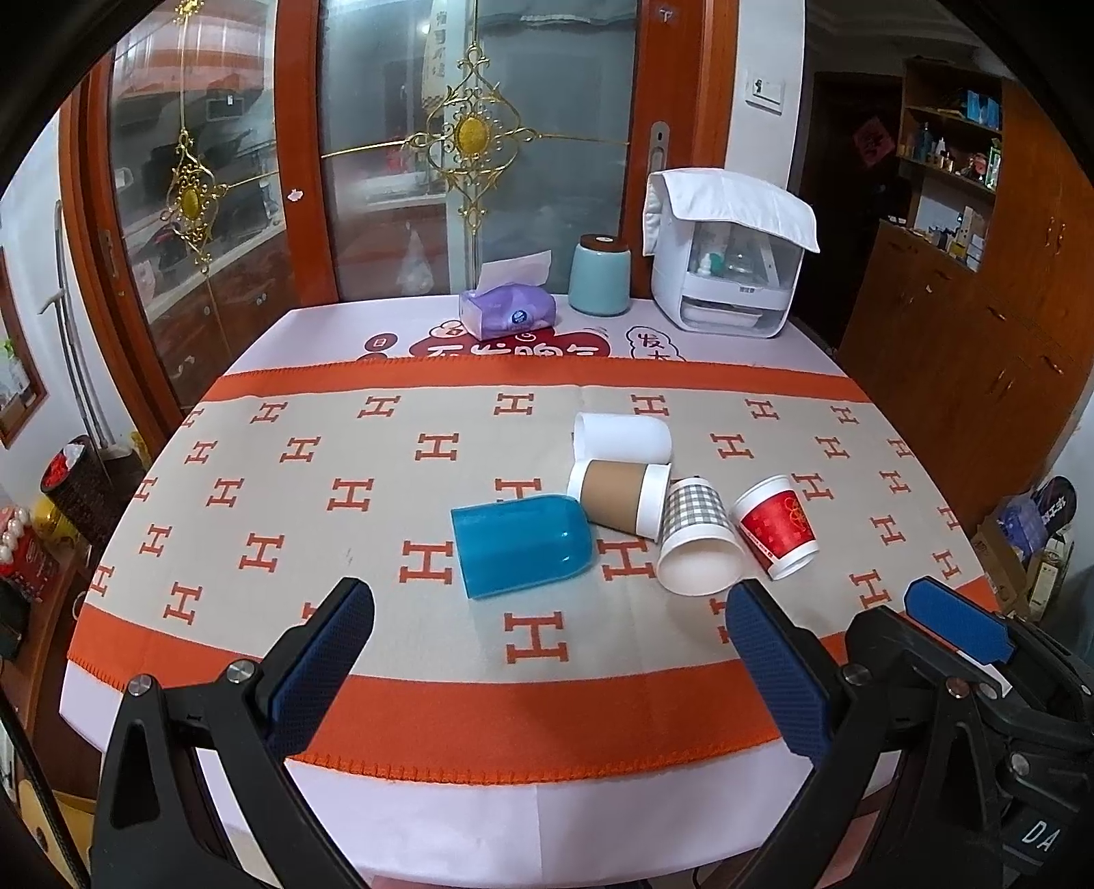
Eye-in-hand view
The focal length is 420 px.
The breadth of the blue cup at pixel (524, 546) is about 7 cm.
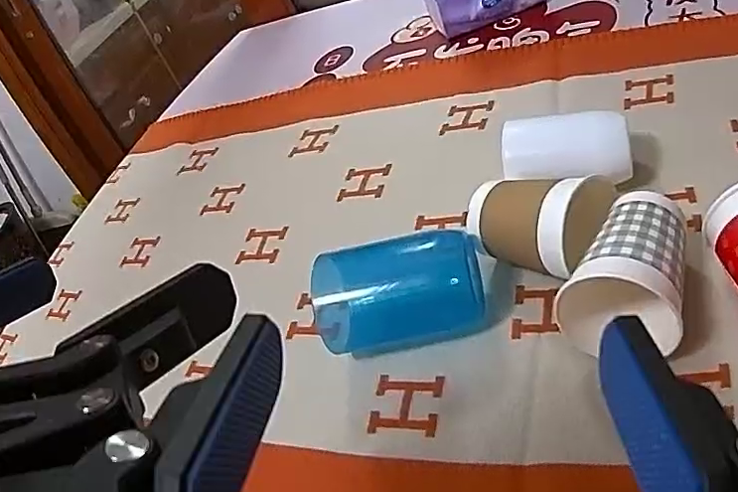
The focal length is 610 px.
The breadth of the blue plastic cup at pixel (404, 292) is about 7 cm.
